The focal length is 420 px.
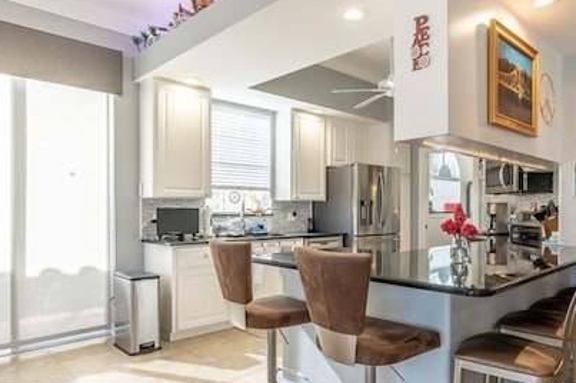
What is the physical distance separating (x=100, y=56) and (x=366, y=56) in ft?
9.64

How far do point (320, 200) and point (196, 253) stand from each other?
2.08 m

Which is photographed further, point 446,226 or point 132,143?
point 132,143

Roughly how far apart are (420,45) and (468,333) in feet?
4.98

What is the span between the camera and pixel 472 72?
7.60ft

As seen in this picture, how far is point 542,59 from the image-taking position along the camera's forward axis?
3101 mm

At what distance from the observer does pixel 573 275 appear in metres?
3.14

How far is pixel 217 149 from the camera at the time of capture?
200 inches

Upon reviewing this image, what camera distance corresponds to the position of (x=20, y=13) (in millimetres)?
3931

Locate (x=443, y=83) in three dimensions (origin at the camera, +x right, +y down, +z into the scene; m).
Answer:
(0.82, -0.56, 2.14)

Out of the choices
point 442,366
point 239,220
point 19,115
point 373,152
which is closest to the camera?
point 442,366

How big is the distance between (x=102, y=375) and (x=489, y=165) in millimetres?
3796

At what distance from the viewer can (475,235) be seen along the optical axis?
8.00 feet

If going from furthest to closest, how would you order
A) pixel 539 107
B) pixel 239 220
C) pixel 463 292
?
pixel 239 220 → pixel 539 107 → pixel 463 292

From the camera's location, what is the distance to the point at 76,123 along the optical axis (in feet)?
13.9

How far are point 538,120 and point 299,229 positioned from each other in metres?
3.42

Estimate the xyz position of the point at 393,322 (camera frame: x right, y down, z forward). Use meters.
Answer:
(0.53, 0.65, 2.02)

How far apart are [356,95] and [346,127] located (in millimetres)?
481

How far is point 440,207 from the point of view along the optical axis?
694 cm

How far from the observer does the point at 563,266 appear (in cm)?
216

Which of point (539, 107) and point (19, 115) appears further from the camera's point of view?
point (19, 115)

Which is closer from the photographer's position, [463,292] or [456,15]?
[463,292]

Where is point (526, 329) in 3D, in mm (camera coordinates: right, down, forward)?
(1192, 688, 1936)
